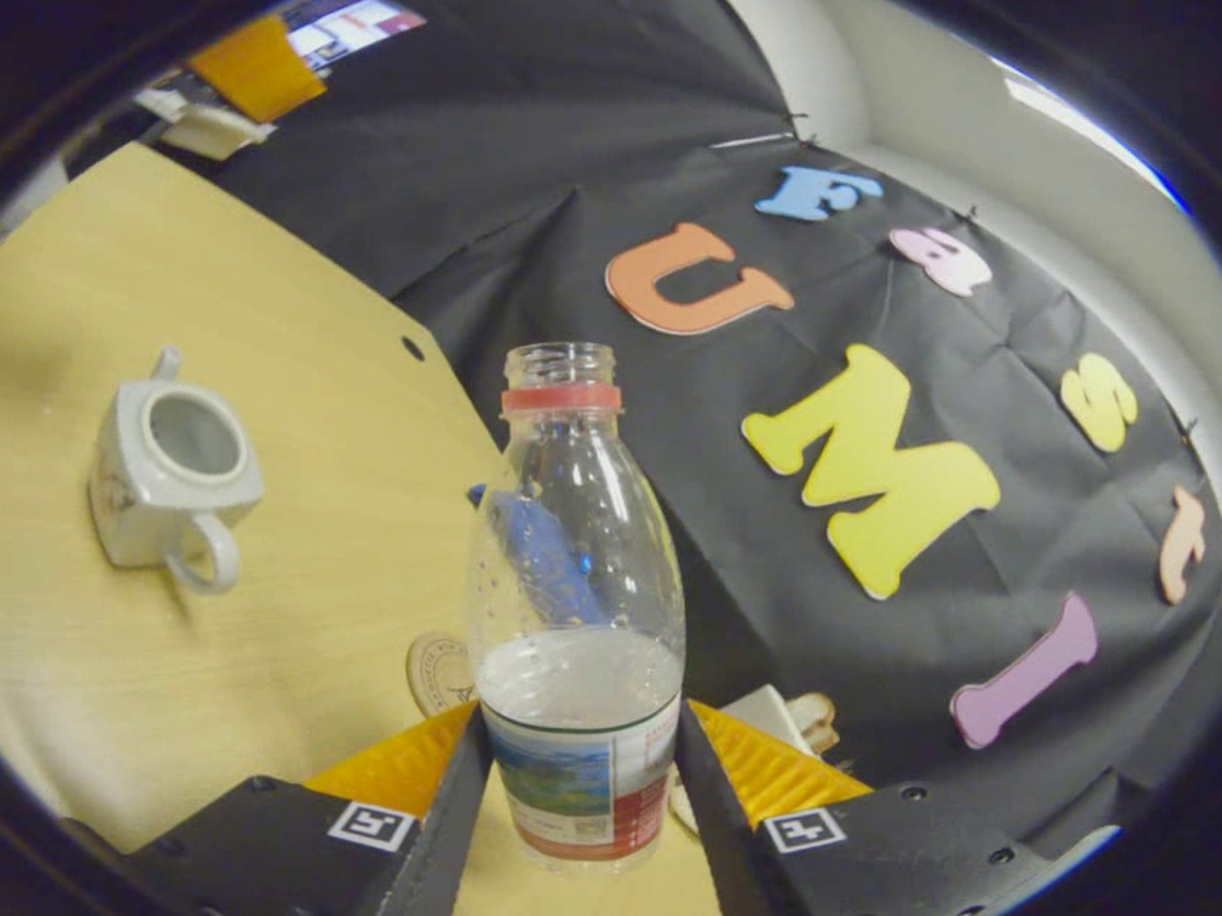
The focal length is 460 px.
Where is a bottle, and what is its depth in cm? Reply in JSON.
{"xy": [577, 582], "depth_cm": 10.3}
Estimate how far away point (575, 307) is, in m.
0.847
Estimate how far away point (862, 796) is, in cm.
6.3
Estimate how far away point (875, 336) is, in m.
0.689
